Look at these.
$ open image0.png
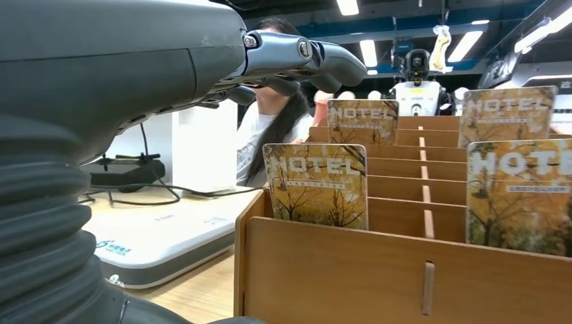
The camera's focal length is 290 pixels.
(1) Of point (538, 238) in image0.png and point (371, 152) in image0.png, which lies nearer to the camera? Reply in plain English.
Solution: The nearer one is point (538, 238) in image0.png.
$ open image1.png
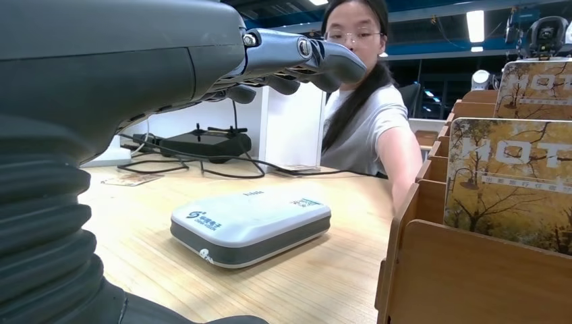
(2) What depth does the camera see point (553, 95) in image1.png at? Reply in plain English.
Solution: It's roughly 156 millimetres from the lens.
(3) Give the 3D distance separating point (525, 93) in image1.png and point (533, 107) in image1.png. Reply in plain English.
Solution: I'd say 10 millimetres.
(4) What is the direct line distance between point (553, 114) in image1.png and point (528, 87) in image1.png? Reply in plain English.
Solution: It's about 19 millimetres.
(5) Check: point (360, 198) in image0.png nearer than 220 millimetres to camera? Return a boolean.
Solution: true
